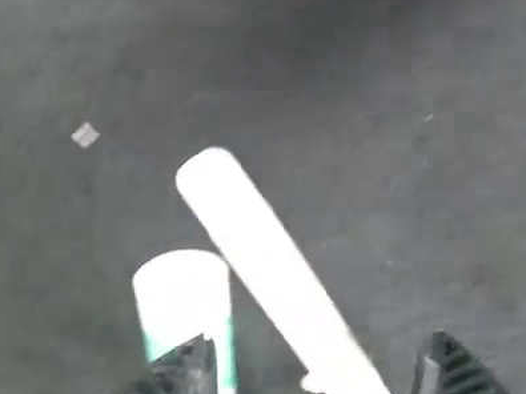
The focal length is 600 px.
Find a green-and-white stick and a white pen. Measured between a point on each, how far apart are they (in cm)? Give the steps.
Green-and-white stick: at (185, 304), depth ≈ 15.4 cm
White pen: at (290, 284), depth ≈ 15.3 cm
Difference in the image plane ≈ 2.7 cm
Depth difference = 15.4 - 15.3 = 0.1 cm
Straight-line distance = √(difference in the image plane² + depth difference²) = √(2.7² + 0.1²) = 2.7 cm
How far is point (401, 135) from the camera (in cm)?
13.5
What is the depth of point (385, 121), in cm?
13.4
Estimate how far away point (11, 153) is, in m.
0.14
